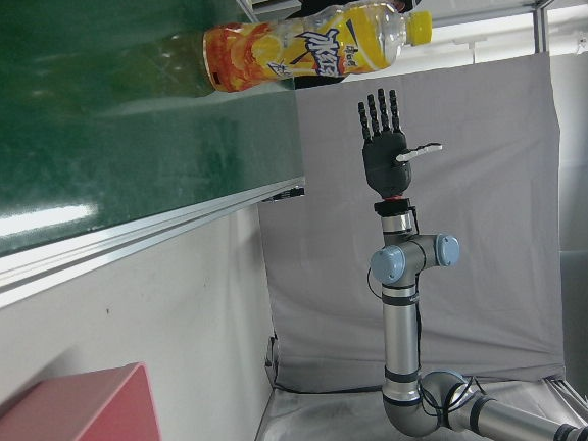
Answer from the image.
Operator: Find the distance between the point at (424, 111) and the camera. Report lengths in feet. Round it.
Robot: Looks like 5 feet.
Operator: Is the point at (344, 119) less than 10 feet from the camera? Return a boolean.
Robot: True
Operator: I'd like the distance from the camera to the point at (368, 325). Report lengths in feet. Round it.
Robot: 5 feet or so.
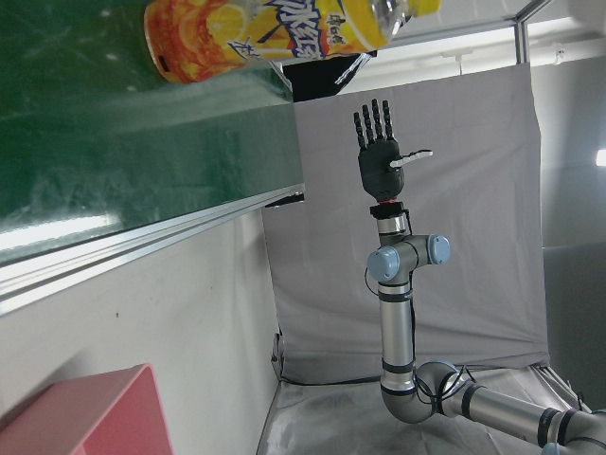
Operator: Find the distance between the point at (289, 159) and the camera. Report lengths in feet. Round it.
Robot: Looks like 3 feet.
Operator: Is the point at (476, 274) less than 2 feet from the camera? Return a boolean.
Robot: False
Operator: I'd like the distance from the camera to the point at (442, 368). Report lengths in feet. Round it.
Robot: 4 feet or so.
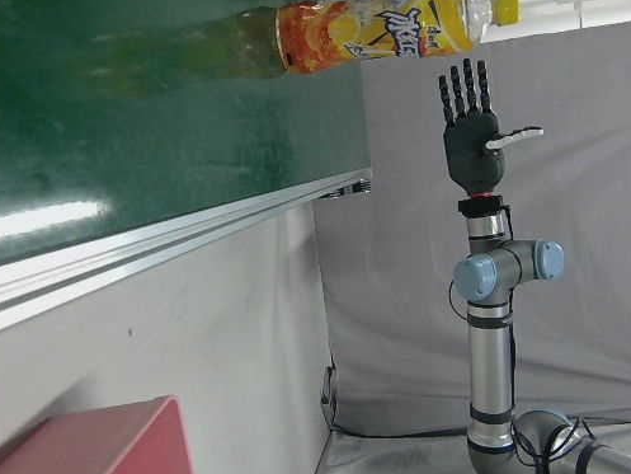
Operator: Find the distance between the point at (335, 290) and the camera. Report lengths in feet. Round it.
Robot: Looks like 5 feet.
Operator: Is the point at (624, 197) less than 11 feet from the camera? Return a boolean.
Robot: True
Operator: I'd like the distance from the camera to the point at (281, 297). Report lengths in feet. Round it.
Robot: 4 feet or so.
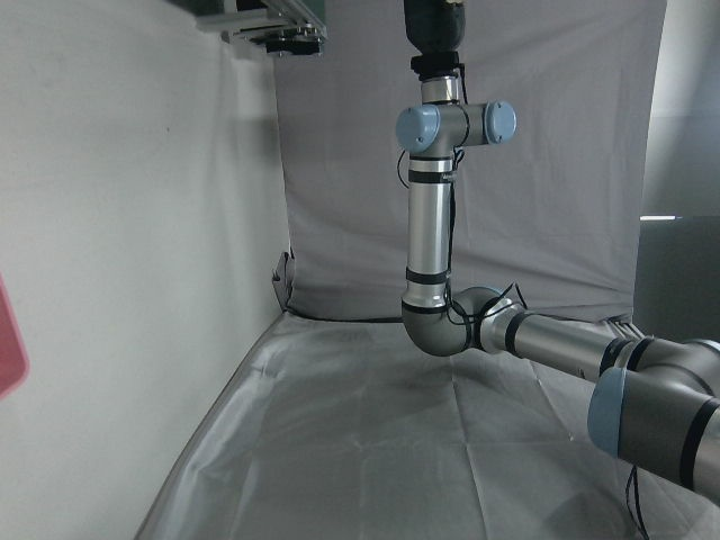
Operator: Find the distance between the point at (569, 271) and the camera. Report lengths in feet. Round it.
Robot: Looks like 5 feet.
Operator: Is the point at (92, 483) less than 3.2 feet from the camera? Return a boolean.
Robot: True
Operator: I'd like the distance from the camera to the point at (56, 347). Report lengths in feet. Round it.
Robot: 2 feet or so.
